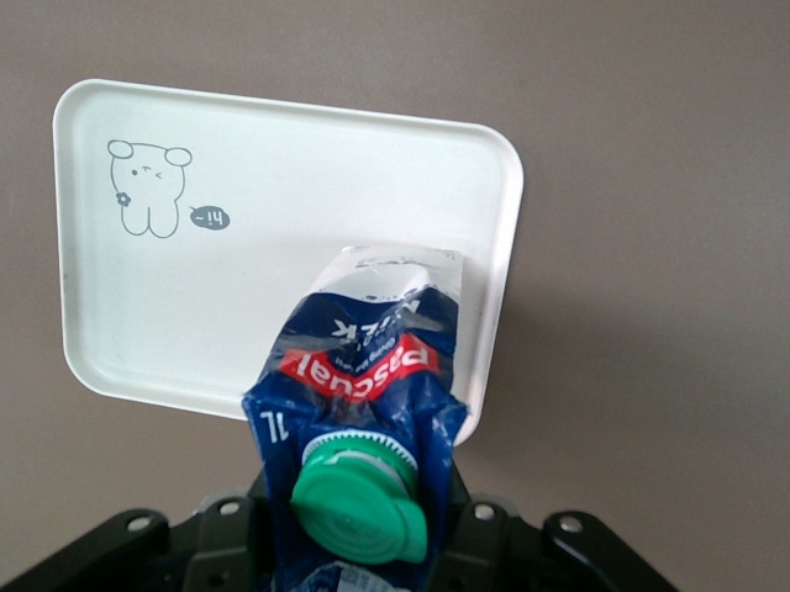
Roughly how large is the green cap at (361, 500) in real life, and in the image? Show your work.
Real span ≈ 2.8 cm
Opposite edges: (290, 500), (416, 500)
Span in pixels = 416 − 290 = 126 px
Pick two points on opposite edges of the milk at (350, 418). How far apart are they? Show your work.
Real span ≈ 5.0 cm
Opposite edges: (247, 418), (465, 418)
Span in pixels = 465 − 247 = 218 px
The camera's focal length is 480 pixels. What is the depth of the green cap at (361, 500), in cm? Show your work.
Distance from the camera = focal length × real span / span in pixels = 480 × 2.8 / 126 = 10.7 cm
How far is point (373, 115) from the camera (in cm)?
30.0
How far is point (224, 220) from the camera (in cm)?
32.9
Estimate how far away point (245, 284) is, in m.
0.338
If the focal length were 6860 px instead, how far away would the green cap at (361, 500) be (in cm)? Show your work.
Distance from the camera = focal length × real span / span in pixels = 6860 × 2.8 / 126 = 152.4 cm
